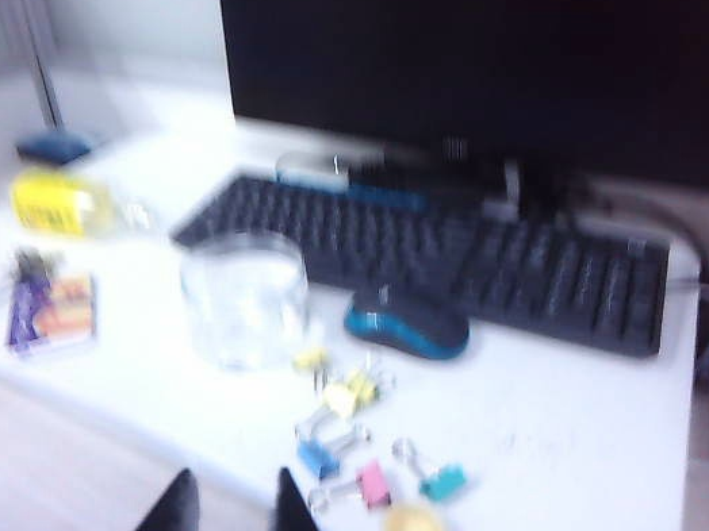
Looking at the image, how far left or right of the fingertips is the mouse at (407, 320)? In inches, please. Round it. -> My estimate is 3 inches right.
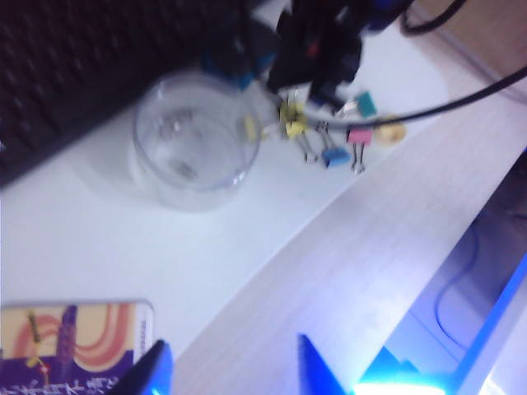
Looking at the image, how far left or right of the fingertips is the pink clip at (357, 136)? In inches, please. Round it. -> My estimate is 4 inches right.
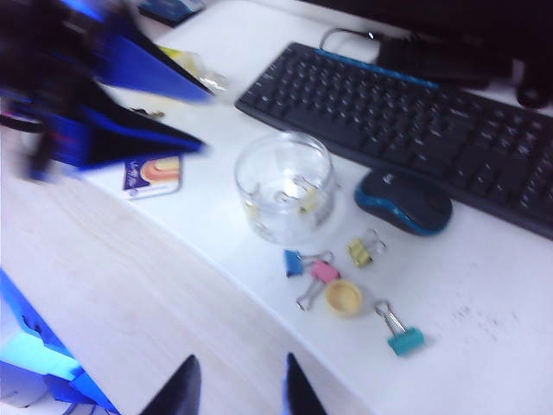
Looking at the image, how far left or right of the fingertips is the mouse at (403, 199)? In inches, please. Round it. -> My estimate is 5 inches right.
